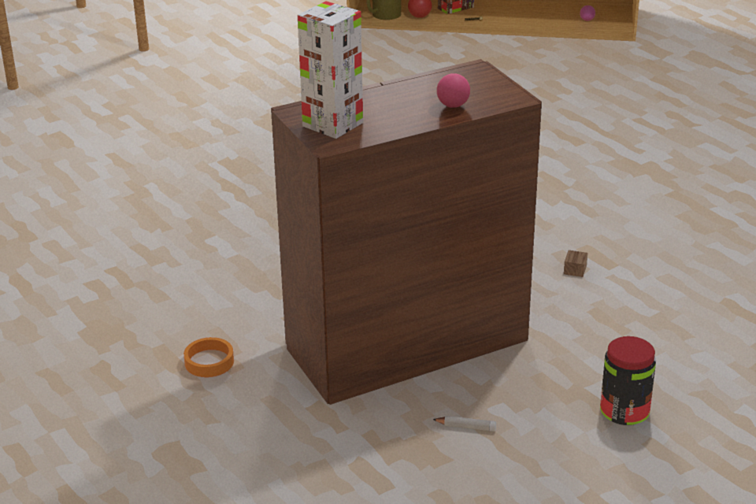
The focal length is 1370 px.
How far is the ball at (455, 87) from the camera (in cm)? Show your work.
Real size ≈ 5.5 cm
Edge pixels: (441, 102), (465, 78)
Apparent size = √((465 − 441)² + (102 − 78)²) = 34 px
Distance = focal length × real size / apparent size = 1370 × 5.5 / 34 = 221.6 cm
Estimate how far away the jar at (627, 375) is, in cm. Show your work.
Real size ≈ 15.5 cm
Edge pixels: (623, 424), (632, 336)
Apparent size = √((632 − 623)² + (424 − 336)²) = 88 px
Distance = focal length × real size / apparent size = 1370 × 15.5 / 88 = 241.3 cm
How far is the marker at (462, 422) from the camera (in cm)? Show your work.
Real size ≈ 10.9 cm
Edge pixels: (433, 419), (496, 426)
Apparent size = √((496 − 433)² + (426 − 419)²) = 63 px
Distance = focal length × real size / apparent size = 1370 × 10.9 / 63 = 237.0 cm
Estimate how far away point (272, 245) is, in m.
2.885
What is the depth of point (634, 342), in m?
2.354
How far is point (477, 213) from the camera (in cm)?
237.7
